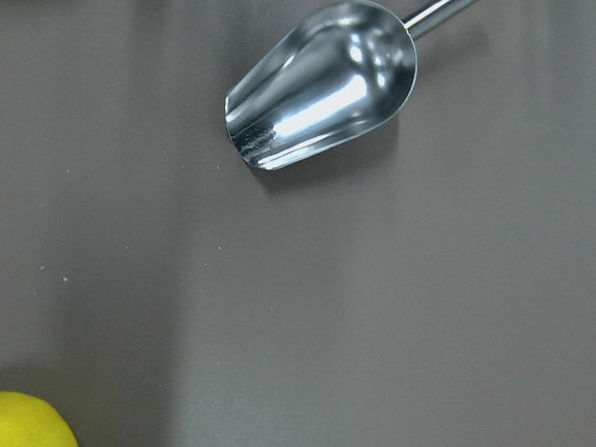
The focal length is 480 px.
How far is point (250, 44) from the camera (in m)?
0.39
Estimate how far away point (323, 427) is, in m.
0.36
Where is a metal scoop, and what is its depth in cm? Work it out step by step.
Location: (323, 83)
Edge pixels: (346, 1), (400, 109)
Size in the image = √((400 − 346)² + (109 − 1)²) = 121 px
True size ≈ 8.7 cm
Distance from the camera = focal length × true size / size in the image = 480 × 8.7 / 121 = 34.5 cm
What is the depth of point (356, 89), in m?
0.36
